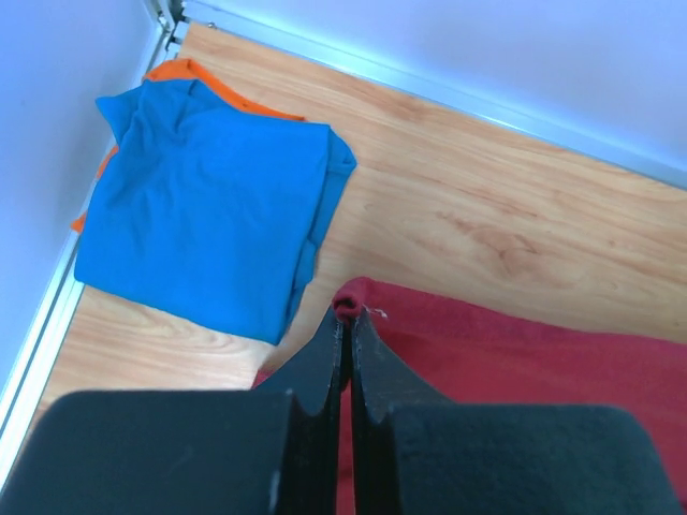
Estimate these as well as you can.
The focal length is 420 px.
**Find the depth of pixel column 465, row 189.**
Approximately 491 mm.

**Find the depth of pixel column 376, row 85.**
Approximately 495 mm.

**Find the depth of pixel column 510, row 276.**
Approximately 483 mm.

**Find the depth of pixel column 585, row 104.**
Approximately 474 mm.

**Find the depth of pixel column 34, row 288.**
Approximately 414 mm.

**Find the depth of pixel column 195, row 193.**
Approximately 392 mm.

